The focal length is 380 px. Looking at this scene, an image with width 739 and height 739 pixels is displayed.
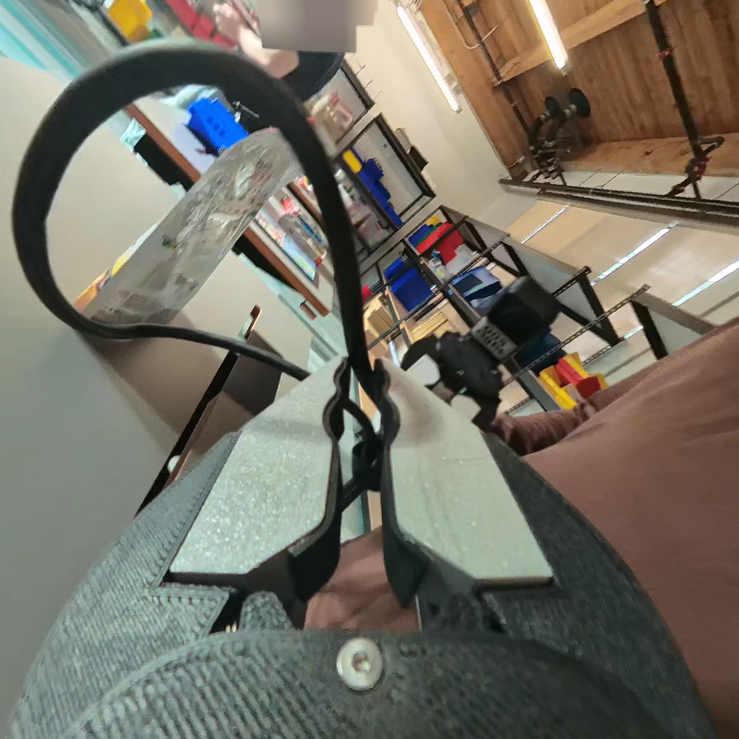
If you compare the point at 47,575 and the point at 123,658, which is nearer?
the point at 123,658

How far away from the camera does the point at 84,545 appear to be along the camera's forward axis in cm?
30.1

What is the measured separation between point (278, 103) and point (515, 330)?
0.288 m

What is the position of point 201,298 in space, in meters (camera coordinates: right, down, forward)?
(-0.308, -0.128, 0.716)

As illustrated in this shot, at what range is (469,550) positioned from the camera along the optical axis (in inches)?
2.60

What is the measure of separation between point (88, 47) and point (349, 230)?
16.244 feet

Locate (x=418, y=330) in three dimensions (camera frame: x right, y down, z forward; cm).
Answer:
(45.5, -33.8, 354.8)

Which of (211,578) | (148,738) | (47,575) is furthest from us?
(47,575)

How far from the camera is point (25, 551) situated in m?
0.270

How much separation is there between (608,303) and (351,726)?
3432 mm

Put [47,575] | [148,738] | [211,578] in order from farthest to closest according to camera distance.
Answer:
[47,575] → [211,578] → [148,738]

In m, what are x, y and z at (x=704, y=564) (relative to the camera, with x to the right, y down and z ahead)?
(0.189, 0.110, 0.210)

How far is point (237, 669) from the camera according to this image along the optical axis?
0.046m

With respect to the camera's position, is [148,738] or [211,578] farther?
[211,578]

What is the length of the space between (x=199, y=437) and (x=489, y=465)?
0.477m

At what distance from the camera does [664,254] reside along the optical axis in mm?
2852

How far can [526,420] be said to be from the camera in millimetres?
471

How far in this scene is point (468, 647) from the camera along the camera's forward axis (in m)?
0.049

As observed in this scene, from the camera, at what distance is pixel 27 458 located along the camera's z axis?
310 millimetres

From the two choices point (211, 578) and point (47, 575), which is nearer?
point (211, 578)

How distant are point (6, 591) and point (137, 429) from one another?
0.623 feet

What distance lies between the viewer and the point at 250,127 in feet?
5.852

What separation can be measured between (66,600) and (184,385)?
29.9 cm
